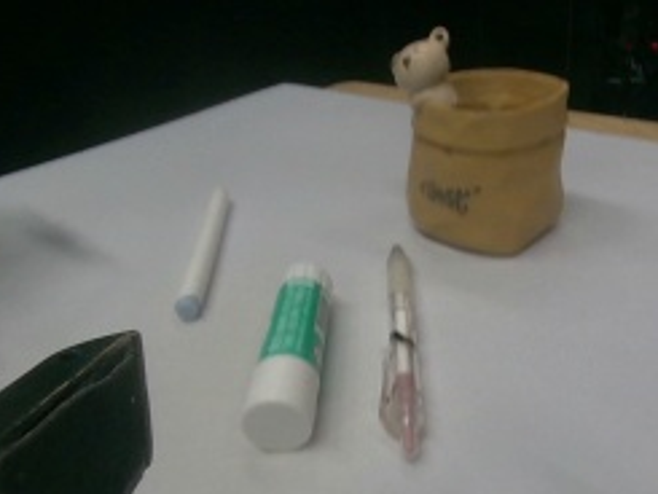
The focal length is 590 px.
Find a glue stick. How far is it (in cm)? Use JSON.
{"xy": [291, 353], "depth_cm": 22.0}
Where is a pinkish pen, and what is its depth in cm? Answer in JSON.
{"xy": [404, 355], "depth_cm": 24.5}
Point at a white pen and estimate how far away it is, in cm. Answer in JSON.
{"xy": [202, 251], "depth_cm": 33.1}
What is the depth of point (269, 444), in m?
0.210
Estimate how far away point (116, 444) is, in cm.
7.8
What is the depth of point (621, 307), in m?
0.259
